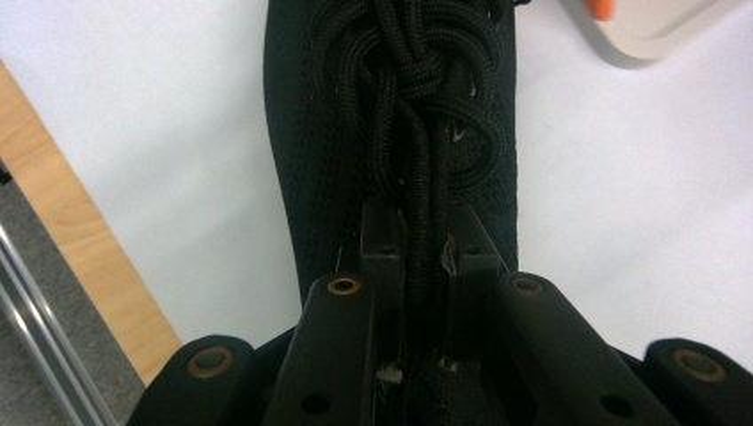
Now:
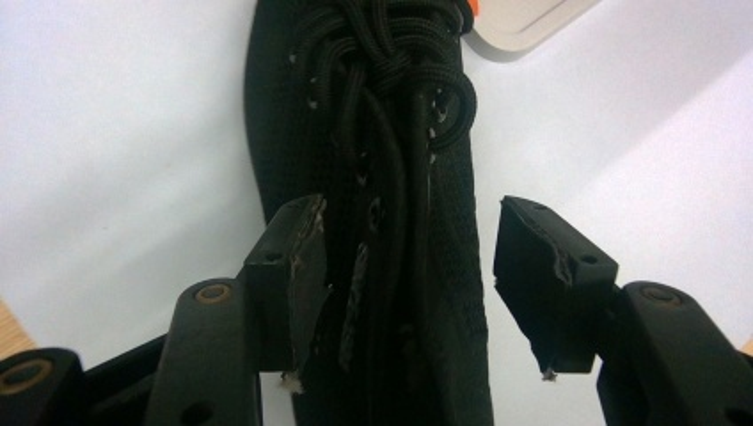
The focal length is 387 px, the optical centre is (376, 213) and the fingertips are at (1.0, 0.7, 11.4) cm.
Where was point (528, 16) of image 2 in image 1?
[664, 20]
